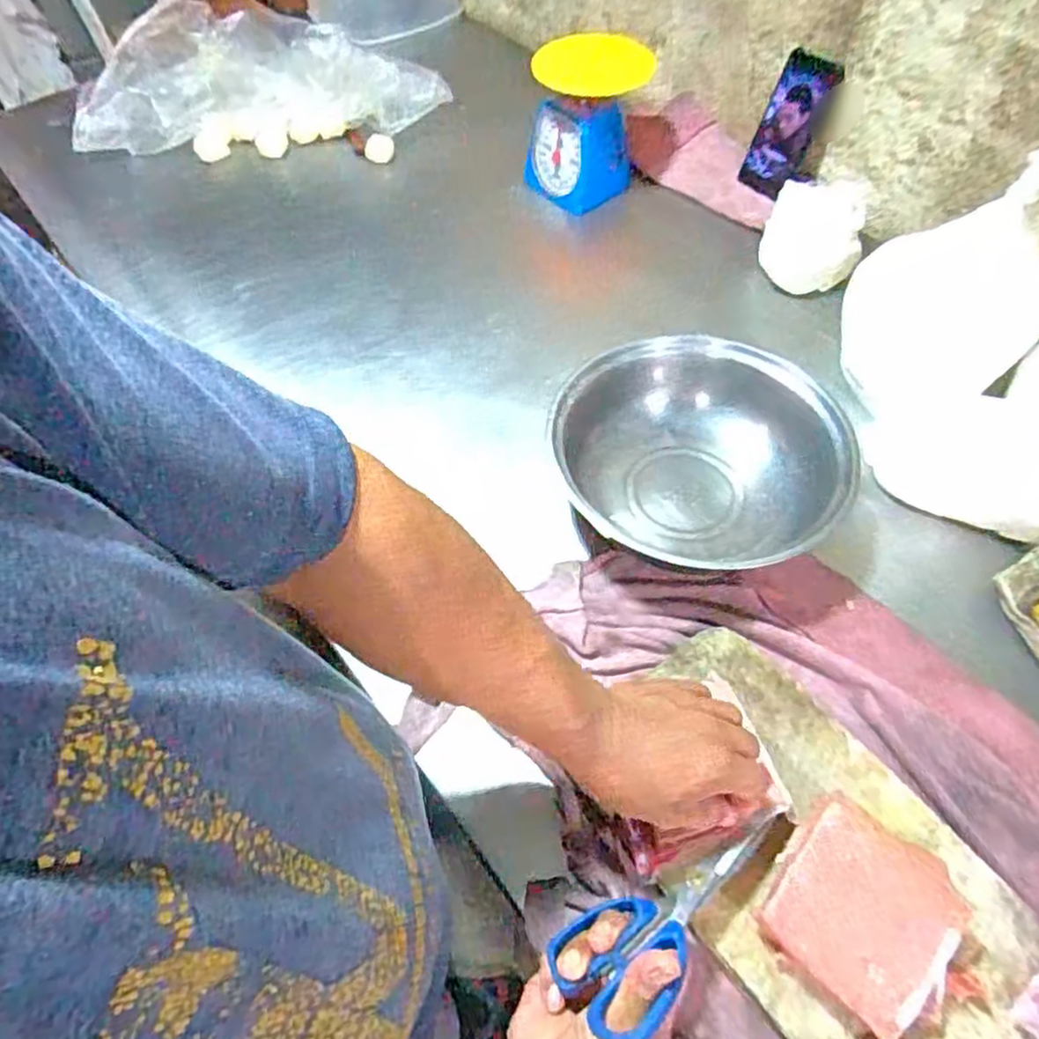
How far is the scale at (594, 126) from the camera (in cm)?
95.5
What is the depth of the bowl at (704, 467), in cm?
69.0
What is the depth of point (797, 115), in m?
0.923
